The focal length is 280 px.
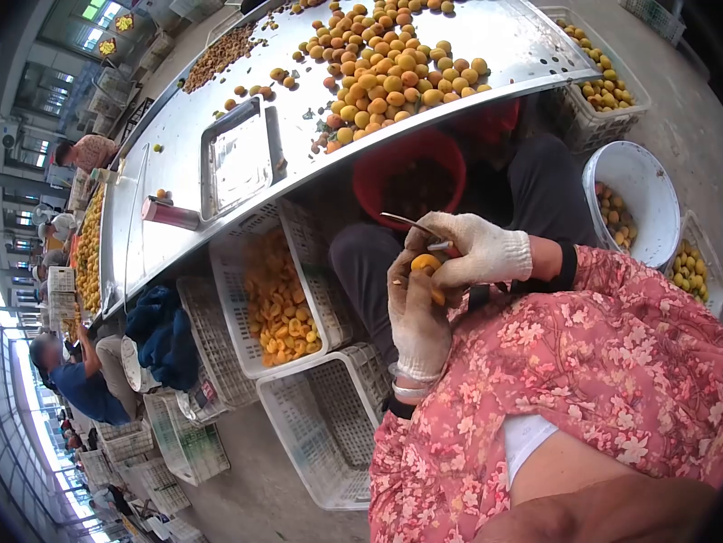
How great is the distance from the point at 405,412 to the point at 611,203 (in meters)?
0.856

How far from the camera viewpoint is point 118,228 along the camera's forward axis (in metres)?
1.037

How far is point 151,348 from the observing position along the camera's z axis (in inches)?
27.85

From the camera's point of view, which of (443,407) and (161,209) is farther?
(161,209)

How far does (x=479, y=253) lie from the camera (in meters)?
0.261

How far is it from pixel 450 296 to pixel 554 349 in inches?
5.33

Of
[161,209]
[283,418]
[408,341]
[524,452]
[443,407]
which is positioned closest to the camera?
[524,452]

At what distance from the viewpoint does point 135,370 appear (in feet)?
3.498

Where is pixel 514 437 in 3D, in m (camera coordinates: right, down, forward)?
(0.128, 0.138, 0.176)

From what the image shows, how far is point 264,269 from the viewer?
1.014m

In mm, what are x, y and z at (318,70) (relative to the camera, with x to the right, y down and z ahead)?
(-119, -569, 626)

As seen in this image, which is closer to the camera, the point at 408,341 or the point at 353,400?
the point at 408,341

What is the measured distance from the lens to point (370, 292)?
1.614 ft

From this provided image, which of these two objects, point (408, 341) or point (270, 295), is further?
point (270, 295)

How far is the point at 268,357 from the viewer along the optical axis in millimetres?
889

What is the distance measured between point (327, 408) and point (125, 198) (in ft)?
4.756

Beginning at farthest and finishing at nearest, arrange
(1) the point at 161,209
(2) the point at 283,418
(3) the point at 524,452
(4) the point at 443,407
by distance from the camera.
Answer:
(2) the point at 283,418 → (1) the point at 161,209 → (4) the point at 443,407 → (3) the point at 524,452

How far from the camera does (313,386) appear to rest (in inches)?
38.86

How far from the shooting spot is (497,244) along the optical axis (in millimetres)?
257

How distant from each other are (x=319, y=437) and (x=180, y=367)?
0.540 m

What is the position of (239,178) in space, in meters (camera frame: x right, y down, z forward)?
(-0.337, -0.256, 0.685)

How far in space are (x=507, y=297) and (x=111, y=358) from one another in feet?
6.079

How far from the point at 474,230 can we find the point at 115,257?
1648mm
